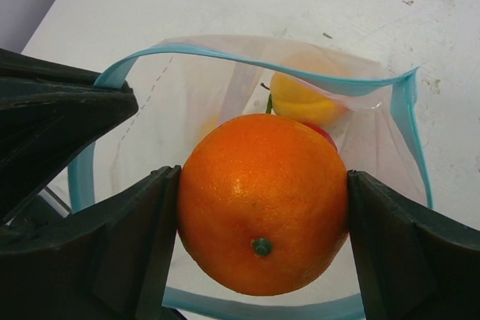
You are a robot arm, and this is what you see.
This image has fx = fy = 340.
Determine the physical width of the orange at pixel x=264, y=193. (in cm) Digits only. 6.6
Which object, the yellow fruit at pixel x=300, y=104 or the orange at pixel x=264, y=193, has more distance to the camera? yellow fruit
